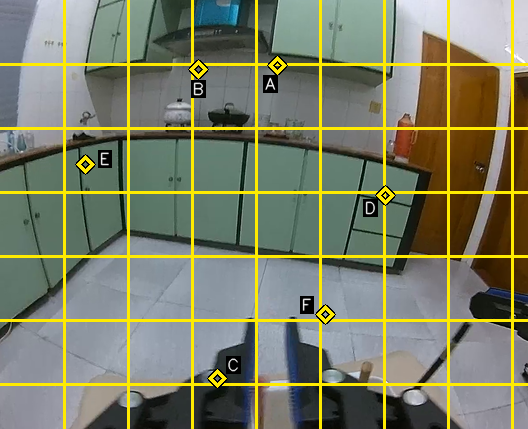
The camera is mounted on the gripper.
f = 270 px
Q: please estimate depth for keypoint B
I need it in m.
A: 2.01 m
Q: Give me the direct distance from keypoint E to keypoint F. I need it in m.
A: 1.66 m
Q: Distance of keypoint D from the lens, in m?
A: 1.59 m
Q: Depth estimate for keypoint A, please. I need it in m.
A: 1.78 m
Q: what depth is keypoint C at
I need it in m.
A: 0.07 m
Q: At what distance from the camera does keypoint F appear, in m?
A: 1.29 m
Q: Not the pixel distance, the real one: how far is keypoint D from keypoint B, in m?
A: 1.77 m
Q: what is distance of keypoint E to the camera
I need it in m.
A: 1.39 m
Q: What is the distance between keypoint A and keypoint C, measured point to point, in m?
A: 2.07 m
